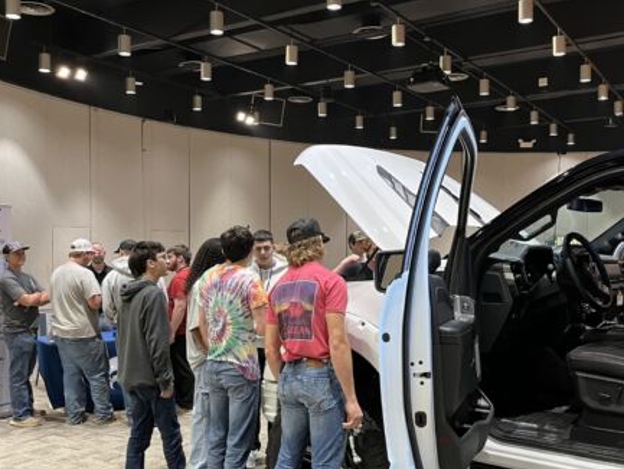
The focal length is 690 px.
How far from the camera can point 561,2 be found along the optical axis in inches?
281

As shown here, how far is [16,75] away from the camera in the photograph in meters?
8.95

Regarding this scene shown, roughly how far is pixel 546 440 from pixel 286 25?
20.4 ft

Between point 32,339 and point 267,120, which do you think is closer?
point 32,339

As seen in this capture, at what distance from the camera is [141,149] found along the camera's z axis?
10.6 m

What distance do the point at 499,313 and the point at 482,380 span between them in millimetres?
324

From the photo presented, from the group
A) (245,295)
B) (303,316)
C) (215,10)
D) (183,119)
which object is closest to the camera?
(303,316)

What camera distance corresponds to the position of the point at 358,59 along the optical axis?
8.95 m

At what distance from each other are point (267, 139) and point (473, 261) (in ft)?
32.4

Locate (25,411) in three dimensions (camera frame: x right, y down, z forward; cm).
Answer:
(-233, 144, 557)

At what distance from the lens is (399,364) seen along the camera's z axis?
7.10 ft

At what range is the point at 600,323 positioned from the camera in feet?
11.6

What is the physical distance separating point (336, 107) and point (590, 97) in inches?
161

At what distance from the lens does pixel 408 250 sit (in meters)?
2.22

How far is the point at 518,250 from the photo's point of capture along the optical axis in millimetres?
3330

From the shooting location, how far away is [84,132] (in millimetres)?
9866

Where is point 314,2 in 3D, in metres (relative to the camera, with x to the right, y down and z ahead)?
(0.03, -2.26, 6.90)

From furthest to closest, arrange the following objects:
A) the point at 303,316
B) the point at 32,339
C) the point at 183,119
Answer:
the point at 183,119 → the point at 32,339 → the point at 303,316

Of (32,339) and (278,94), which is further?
(278,94)

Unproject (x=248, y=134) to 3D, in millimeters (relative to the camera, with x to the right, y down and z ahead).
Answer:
(-1095, -1714, 12099)

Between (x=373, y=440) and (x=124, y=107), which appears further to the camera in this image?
(x=124, y=107)

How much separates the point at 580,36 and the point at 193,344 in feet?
19.0

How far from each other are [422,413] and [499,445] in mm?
524
